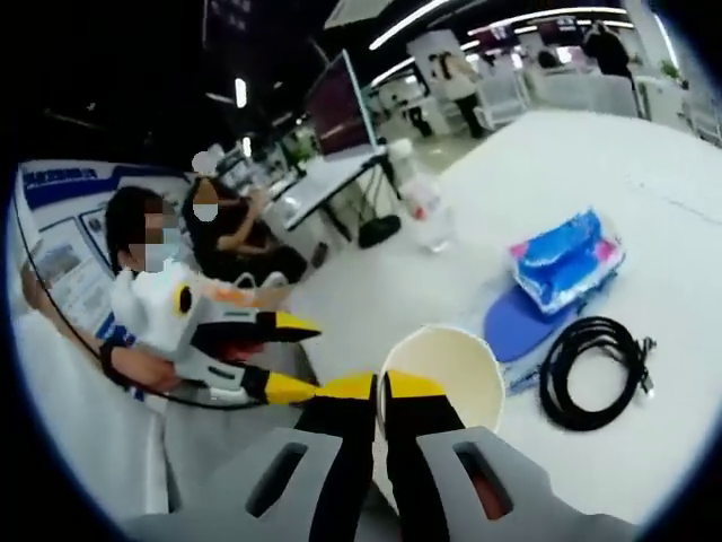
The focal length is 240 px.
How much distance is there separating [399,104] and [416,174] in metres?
4.805

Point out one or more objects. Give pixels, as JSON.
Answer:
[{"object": "coiled black cable", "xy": [592, 373]}]

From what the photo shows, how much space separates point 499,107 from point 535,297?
2.600 metres

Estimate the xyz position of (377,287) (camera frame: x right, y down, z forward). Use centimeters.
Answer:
(0.8, 3.6, 37.9)

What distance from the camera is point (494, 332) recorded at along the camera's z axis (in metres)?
0.212

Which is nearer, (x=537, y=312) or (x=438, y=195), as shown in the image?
(x=537, y=312)

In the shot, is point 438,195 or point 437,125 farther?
point 437,125

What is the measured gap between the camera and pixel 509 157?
0.494 meters

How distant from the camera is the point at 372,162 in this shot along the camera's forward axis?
0.449 meters

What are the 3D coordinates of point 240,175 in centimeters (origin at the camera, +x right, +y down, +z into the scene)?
(-233.7, -158.3, 357.2)

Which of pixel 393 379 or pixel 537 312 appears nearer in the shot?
pixel 393 379

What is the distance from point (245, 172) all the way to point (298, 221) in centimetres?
413.2

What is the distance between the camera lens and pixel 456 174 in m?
0.552

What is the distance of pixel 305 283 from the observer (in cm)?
50.9

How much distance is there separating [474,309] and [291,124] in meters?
4.638

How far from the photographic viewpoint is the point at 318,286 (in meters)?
0.470

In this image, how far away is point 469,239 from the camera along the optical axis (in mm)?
351

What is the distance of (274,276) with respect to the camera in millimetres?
968
